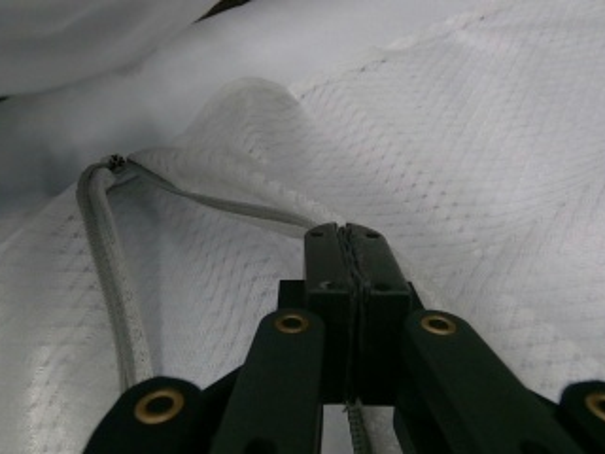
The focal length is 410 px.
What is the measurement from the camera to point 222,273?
0.534 feet

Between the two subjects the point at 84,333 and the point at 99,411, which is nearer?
the point at 99,411

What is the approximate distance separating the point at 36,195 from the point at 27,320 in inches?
3.14

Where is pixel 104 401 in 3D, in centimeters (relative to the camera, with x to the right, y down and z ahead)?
(-6.0, 5.4, 12.5)

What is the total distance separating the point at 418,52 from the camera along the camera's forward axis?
9.28 inches

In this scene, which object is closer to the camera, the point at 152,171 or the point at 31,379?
the point at 31,379

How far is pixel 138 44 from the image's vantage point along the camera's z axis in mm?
271

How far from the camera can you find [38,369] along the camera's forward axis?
0.135 metres

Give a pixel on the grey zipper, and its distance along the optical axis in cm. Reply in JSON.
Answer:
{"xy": [103, 263], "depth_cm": 17.1}

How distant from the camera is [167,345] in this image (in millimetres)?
151

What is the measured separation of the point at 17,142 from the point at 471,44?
0.877 feet

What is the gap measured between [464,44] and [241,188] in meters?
0.160

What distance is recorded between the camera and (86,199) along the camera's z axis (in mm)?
184

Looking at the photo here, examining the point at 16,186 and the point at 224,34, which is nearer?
the point at 16,186

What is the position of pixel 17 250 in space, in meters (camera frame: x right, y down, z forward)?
(-0.119, 0.010, 0.170)

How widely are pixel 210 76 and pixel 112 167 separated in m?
0.084

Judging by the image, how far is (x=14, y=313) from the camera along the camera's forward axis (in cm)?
15.3

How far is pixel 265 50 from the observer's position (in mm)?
254
